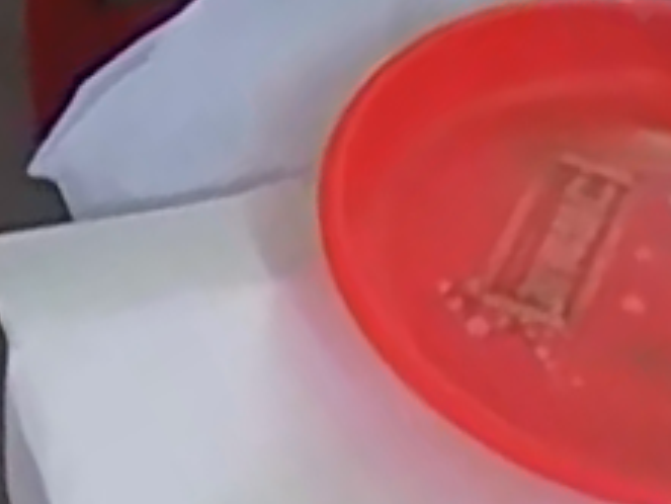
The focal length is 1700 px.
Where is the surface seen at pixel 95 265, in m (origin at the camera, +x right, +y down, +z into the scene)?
(-0.084, 0.005, 0.598)

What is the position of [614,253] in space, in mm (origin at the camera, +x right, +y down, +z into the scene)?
(97, 1, 590)

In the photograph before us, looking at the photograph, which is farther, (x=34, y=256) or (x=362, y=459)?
(x=34, y=256)

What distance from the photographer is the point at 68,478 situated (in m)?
0.54

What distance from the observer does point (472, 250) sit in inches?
22.99

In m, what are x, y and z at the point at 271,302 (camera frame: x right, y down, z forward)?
(-0.021, 0.017, 0.571)

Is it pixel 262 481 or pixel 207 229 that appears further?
pixel 207 229

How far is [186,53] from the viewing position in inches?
25.15

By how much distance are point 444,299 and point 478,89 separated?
10.3 cm

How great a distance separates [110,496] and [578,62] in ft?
0.81

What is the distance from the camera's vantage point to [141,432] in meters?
0.54

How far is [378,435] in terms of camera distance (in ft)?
1.75

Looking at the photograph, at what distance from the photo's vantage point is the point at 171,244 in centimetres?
60.6

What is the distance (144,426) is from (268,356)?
4.7 cm

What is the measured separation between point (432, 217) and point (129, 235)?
11.2 cm

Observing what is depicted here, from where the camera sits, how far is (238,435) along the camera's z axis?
1.765ft

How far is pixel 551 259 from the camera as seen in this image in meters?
0.59

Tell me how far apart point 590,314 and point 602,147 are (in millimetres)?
89

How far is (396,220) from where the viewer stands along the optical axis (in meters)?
0.59

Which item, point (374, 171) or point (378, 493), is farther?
point (374, 171)

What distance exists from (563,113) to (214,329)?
164 mm
